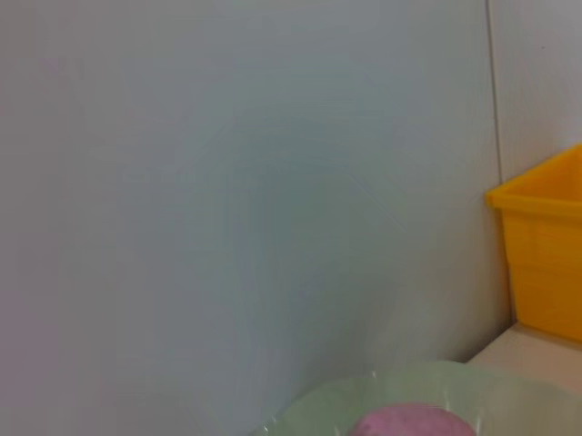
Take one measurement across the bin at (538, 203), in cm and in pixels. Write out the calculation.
Real size: about 13.1 cm
Edge pixels: (534, 168), (534, 327)
Size in the image = 327 - 168 = 159 px
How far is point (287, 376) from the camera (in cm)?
32.9
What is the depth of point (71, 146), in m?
0.234
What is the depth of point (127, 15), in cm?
24.3
